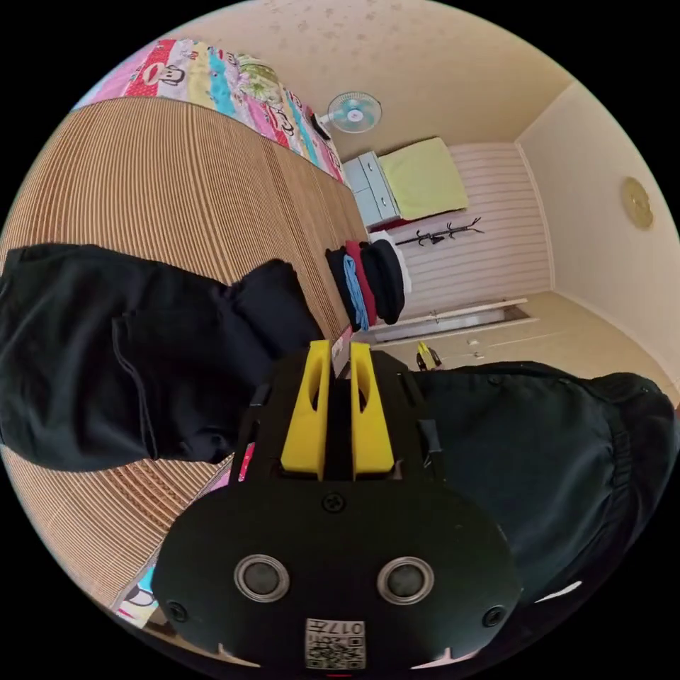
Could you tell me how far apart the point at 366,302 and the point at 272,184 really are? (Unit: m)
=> 0.556 meters.
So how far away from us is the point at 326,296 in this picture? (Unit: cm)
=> 72.5 centimeters.
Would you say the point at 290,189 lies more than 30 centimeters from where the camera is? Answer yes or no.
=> Yes.
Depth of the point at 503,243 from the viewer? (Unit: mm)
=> 2165 millimeters.
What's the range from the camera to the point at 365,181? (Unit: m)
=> 1.955 meters.
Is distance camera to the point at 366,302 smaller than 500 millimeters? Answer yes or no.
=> No.
